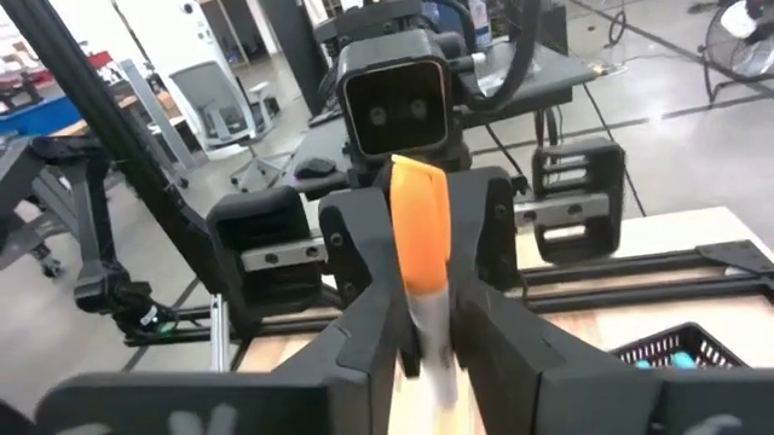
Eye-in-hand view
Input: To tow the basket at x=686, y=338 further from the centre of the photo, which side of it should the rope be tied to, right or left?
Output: right
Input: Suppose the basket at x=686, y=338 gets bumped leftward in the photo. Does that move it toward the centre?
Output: yes
